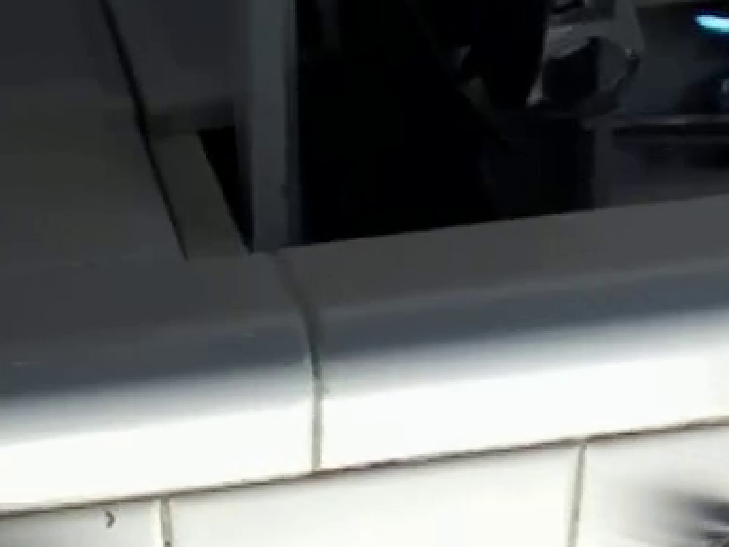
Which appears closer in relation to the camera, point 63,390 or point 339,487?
point 63,390

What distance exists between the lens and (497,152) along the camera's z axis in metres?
0.488

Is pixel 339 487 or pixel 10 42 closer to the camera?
pixel 339 487

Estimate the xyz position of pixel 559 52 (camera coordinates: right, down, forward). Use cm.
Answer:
(6.1, -7.1, 47.0)

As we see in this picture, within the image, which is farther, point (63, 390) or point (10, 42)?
point (10, 42)

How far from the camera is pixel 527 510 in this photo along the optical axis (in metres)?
0.383

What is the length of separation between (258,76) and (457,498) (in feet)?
0.486

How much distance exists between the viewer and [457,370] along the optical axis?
0.356 meters

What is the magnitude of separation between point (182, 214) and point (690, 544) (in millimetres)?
189

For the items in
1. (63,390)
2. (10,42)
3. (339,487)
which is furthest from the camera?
(10,42)

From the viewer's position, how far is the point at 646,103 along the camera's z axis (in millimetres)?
526

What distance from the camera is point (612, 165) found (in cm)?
50.5

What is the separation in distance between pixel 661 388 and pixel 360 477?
0.261ft

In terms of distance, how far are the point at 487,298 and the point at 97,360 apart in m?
0.100

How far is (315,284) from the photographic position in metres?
0.366

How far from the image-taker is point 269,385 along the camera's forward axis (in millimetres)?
346

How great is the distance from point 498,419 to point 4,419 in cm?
12.5

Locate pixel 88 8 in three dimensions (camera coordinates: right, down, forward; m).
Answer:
(-0.127, -0.122, 0.630)

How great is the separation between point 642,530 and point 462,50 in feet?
0.556

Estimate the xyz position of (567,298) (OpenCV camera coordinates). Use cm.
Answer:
(4.9, 0.6, 36.3)

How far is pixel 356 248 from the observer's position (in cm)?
38.4

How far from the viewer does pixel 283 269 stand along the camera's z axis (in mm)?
372

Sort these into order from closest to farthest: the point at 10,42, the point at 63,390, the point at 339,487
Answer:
the point at 63,390 → the point at 339,487 → the point at 10,42
